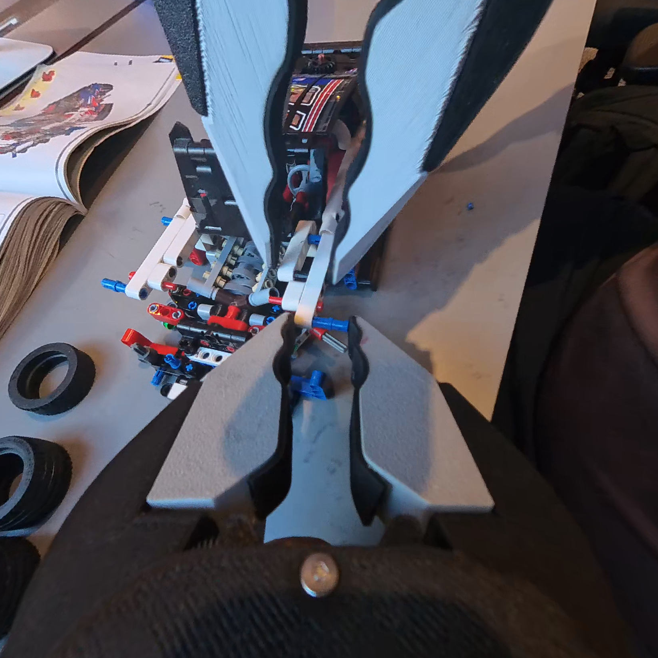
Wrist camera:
The depth at the spot at (162, 211) is 267 millimeters.
The actual distance between the blue pin near (328, 322) and the open instruction book near (22, 130) is close to 350 millimeters.
The depth of the loose blue connector near (311, 385) is 159 millimeters.
